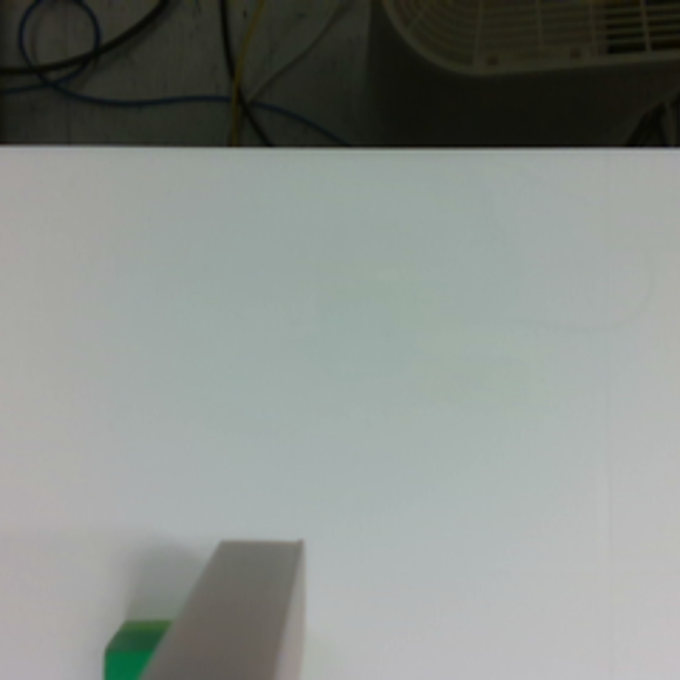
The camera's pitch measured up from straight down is 3 degrees.
